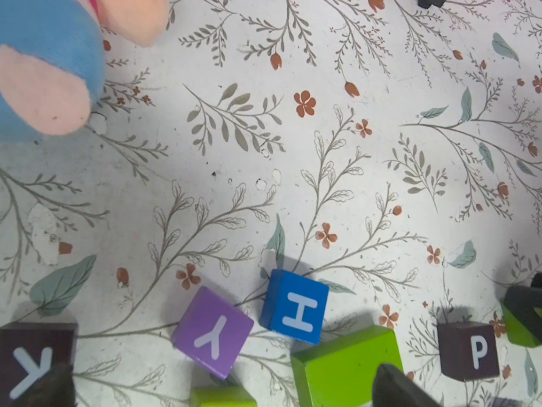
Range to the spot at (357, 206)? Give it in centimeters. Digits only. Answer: 21.0
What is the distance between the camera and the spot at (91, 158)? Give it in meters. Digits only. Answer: 0.148
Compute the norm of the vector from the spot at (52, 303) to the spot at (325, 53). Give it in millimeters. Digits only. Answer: 210
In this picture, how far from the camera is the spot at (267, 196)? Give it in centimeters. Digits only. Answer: 18.5
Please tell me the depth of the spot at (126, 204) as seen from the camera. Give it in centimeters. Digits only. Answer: 15.2
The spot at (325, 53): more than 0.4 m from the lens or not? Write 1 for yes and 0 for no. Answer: 0
